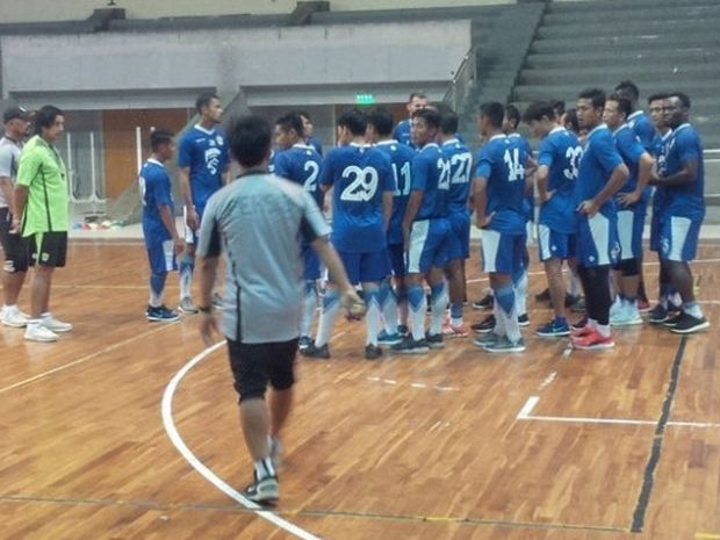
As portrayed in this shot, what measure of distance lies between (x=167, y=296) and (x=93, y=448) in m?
5.85

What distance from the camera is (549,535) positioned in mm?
5248

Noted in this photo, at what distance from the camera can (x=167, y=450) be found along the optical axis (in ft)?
22.1

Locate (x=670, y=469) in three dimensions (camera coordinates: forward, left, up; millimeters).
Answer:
(6172, -1541, -991)

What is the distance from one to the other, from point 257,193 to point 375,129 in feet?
11.3

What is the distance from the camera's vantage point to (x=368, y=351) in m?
9.11

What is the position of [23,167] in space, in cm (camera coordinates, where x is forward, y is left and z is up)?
(989, 268, 82)

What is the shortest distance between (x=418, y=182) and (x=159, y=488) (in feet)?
11.8

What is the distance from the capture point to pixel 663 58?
22.8 m

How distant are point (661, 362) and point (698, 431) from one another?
1.92 metres

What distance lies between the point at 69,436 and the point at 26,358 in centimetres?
255

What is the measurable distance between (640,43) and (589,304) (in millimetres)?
15385

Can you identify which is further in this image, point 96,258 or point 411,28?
point 411,28

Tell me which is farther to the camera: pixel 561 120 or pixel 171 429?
pixel 561 120

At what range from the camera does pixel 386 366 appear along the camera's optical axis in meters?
8.85

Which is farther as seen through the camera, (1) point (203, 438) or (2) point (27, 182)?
(2) point (27, 182)

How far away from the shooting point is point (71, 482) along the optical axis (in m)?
6.17

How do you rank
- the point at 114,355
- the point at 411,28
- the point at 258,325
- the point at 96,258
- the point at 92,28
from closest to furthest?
the point at 258,325 < the point at 114,355 < the point at 96,258 < the point at 411,28 < the point at 92,28

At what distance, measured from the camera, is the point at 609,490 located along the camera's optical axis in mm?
5845

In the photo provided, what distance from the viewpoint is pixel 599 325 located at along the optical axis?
30.1 feet

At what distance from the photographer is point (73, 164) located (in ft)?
87.2

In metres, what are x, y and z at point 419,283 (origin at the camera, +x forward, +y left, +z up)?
(9.17, -0.44, -0.10)

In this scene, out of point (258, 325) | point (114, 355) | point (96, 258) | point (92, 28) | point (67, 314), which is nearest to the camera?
point (258, 325)
